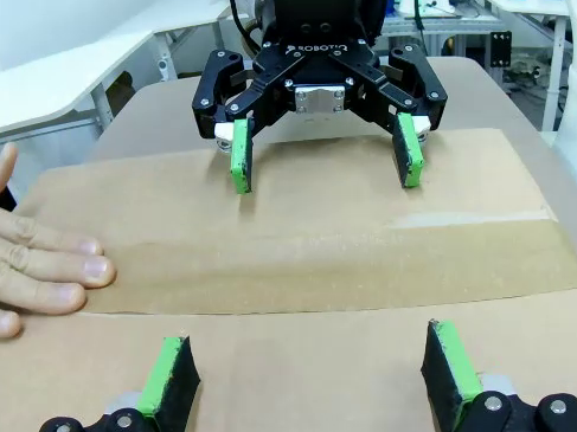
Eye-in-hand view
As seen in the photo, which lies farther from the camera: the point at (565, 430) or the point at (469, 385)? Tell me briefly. I think the point at (469, 385).
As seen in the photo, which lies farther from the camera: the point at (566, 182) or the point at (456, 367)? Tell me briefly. I think the point at (566, 182).
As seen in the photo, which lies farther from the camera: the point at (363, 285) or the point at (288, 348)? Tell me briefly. I think the point at (363, 285).
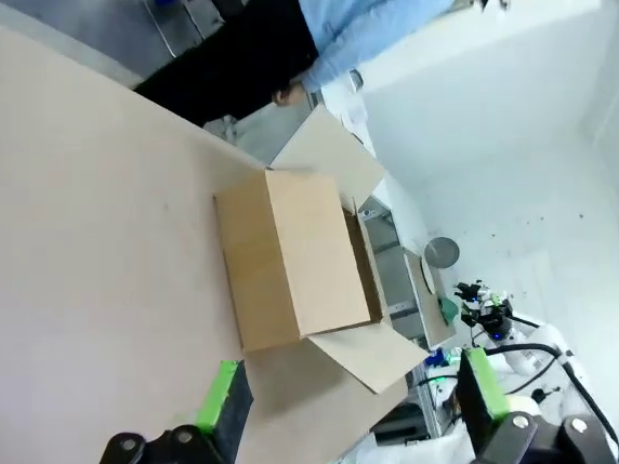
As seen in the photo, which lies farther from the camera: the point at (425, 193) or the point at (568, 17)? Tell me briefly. I think the point at (425, 193).
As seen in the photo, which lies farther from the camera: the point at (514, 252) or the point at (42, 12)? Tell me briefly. I think the point at (514, 252).
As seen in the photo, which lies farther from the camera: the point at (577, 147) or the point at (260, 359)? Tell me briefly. I think the point at (577, 147).
